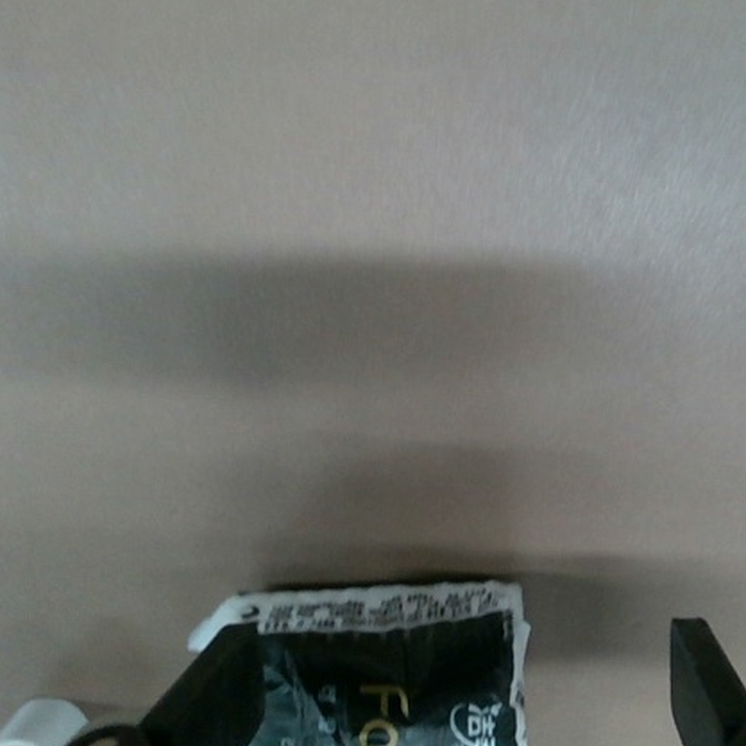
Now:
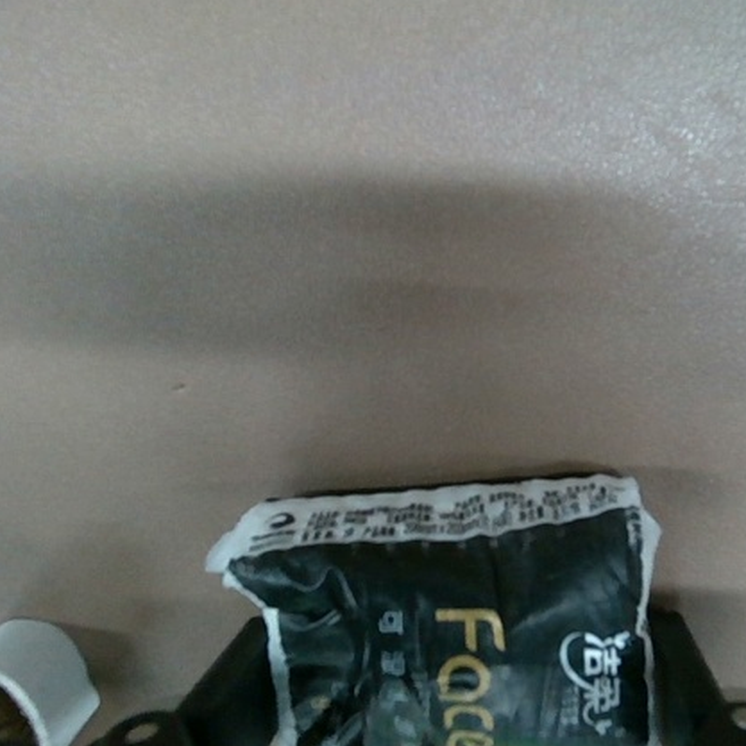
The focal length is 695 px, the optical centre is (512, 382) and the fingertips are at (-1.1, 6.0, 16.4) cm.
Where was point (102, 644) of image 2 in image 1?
[105, 716]
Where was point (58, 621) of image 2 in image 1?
[72, 698]
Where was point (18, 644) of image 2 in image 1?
[42, 718]
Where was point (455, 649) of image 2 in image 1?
[372, 714]
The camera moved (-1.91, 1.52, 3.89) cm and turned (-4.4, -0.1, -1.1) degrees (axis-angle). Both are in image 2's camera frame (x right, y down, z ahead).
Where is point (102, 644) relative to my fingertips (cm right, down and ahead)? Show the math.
Same point in image 1: (105, 716)
Lens distortion: small, but the shift is too small to rely on once the turn is undone
Estimated depth ≈ 15.3 cm
Right of the camera ≈ -9.1 cm
Down from the camera ≈ 5.9 cm
Offset = (right, down, depth) - fingertips = (-9.1, 5.9, 15.3) - (-1.1, 6.0, 16.4) = (-8.0, -0.1, -1.1) cm
Is that point where the fingertips would close? no
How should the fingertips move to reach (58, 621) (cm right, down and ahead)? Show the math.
Same point in image 1: (72, 698)
Lens distortion: small
Corrected for the turn = (72, 698) rotated by (4.4, 0.1, 1.1) degrees = (82, 627)
Disparity in x = 82 - 58 = 24 px
Pixels from centre = 82 - 512 = -430 px
Depth = (focal length × move right - pixels from centre × move ahead) / disparity = (695 × (-1.91) - (-430) × 3.89) / 24 = (-1327.45 - (-1672.7)) / 24 = 345.25 / 24 = 14.4 cm
Right of the camera ≈ -9.5 cm
Down from the camera ≈ 5.1 cm
Offset = (right, down, depth) - fingertips = (-9.5, 5.1, 14.4) - (-1.1, 6.0, 16.4) = (-8.4, -0.9, -2.0) cm
Is that point where the fingertips would close? no
